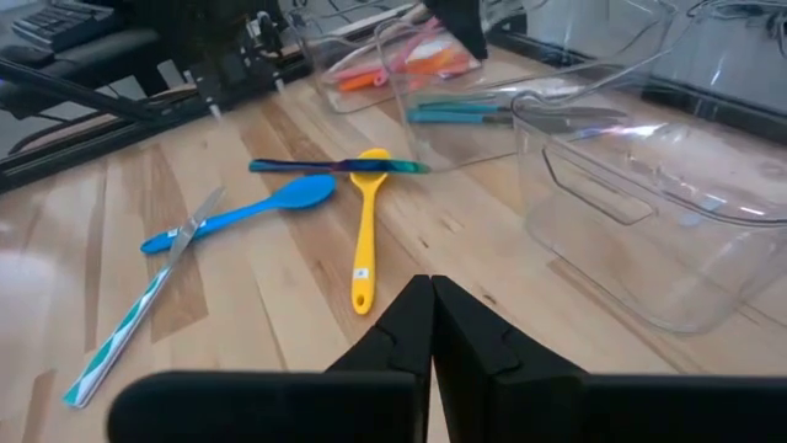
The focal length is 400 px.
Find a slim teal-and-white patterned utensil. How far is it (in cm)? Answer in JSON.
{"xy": [80, 393], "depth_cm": 28.4}
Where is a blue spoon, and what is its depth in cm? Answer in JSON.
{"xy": [304, 192], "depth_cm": 40.4}
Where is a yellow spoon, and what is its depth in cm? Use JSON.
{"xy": [367, 180], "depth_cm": 40.0}
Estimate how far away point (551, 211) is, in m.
0.34
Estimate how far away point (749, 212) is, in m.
0.30
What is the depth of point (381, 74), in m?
0.58
